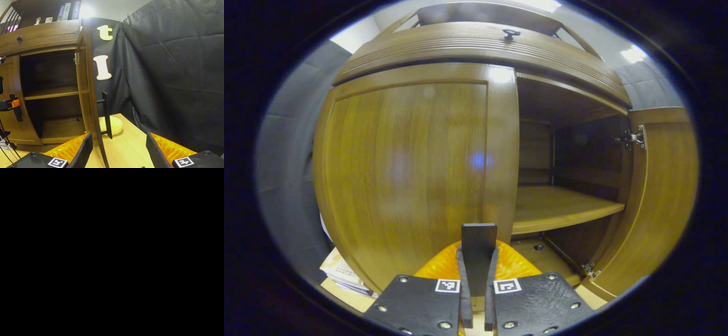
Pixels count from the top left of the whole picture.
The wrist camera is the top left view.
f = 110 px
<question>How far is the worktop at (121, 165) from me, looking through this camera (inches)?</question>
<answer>about 14.7 inches</answer>
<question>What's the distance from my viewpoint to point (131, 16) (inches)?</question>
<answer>about 42.3 inches</answer>
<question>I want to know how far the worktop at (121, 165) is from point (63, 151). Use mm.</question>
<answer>about 457 millimetres</answer>
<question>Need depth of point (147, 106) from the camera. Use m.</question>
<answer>about 1.014 metres</answer>
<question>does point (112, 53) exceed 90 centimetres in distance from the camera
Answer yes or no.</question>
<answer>yes</answer>
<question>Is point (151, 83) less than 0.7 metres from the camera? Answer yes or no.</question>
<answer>no</answer>
